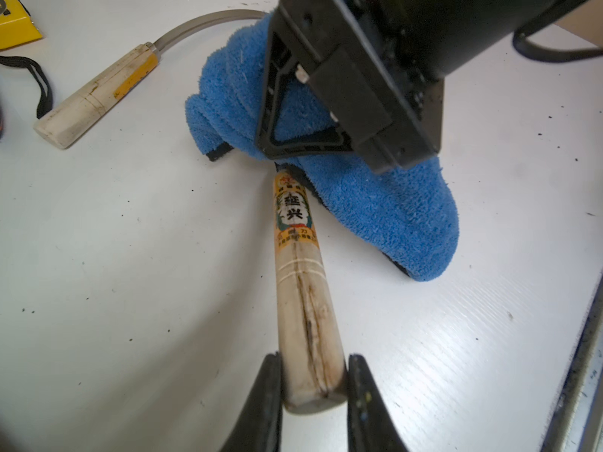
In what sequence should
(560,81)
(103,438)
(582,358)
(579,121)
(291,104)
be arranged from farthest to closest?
(560,81) → (579,121) → (582,358) → (103,438) → (291,104)

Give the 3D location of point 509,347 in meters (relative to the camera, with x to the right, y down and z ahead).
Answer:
(0.158, 0.086, 0.183)

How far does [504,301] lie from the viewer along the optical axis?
0.20 meters

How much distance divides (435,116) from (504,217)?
19.5cm

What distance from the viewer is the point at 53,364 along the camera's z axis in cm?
17.5

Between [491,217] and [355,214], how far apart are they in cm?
15.7

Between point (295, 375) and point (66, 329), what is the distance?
0.19m

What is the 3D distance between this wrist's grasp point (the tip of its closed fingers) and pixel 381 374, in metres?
0.11

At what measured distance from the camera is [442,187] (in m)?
0.15

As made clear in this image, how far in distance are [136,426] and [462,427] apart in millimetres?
209

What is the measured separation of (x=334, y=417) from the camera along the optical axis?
66 millimetres

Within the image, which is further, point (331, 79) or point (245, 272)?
point (245, 272)

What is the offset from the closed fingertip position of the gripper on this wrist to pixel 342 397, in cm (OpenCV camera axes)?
(0.6, -0.4, -2.3)

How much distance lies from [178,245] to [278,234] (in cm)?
11.3

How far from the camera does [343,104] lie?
8.5cm

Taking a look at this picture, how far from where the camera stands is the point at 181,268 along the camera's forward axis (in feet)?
0.66

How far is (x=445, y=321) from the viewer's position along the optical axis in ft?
0.62

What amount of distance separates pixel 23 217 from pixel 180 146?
0.421 ft

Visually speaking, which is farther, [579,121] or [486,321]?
[579,121]

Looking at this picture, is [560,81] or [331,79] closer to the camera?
[331,79]

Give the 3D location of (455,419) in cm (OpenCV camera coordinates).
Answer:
(10.5, 12.2, 16.5)

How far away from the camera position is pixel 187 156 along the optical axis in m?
0.24

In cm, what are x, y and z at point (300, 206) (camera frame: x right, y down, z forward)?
(0.0, -1.1, 14.5)

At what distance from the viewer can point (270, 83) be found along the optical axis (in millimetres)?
117

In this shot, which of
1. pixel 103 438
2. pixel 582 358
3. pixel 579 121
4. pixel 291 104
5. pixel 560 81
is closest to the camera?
pixel 291 104

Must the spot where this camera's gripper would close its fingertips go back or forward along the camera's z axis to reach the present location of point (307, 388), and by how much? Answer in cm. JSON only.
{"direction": "back", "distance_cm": 2.2}

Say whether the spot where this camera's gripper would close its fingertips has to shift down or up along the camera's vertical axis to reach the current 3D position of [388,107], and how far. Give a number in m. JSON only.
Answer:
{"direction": "up", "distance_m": 0.086}
